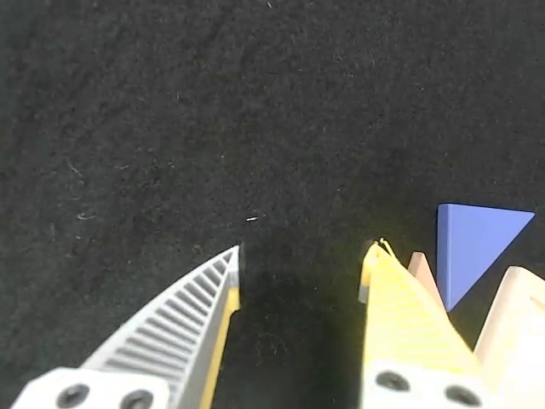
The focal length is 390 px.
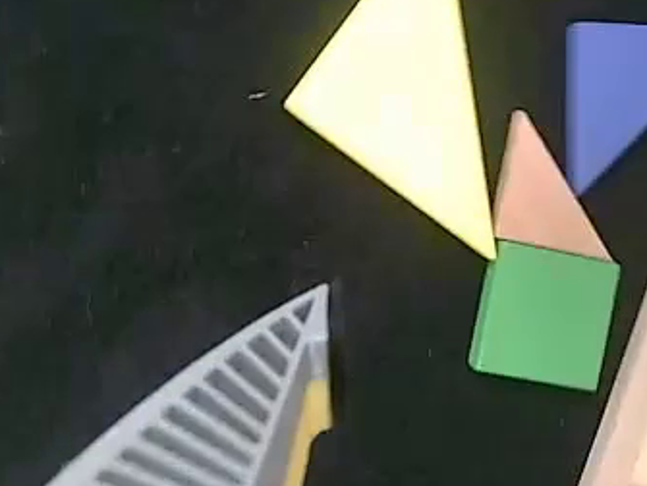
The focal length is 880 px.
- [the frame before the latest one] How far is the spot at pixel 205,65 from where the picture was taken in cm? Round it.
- Roughly 16 centimeters.
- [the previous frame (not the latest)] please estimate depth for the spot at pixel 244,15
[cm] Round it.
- Its depth is about 17 centimeters.
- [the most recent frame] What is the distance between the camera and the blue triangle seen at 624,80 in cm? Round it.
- Somewhere near 23 centimeters.
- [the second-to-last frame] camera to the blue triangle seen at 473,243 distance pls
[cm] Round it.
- The depth is 17 centimeters.
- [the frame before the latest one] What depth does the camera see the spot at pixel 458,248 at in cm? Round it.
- 17 centimeters, roughly.
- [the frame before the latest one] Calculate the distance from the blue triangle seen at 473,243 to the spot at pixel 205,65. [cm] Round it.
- Roughly 14 centimeters in a straight line.
